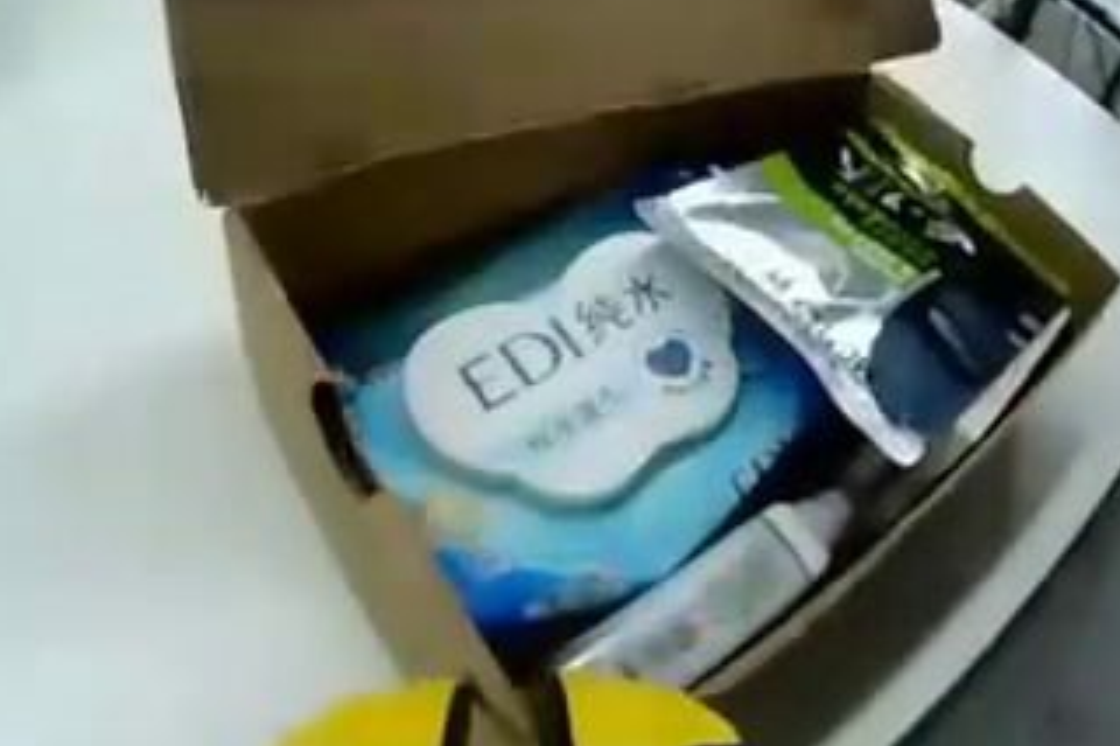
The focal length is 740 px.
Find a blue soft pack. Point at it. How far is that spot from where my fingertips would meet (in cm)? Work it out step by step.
Where the fingertips would meet: pixel (496, 635), depth ≈ 12.4 cm
Blue soft pack: pixel (572, 408), depth ≈ 21.5 cm
Forward = object depth − fingertip depth = 21.5 − 12.4 = 9.1 cm
Right of the fingertips ≈ 2.0 cm
Down from the fingertips ≈ -3.4 cm
Total distance = √(forward² + right² + down²) = √(9.1² + 2.0² + (-3.4)²) = 9.9 cm
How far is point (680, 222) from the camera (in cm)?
23.4
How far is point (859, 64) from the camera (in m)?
0.294
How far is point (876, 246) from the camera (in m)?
0.242
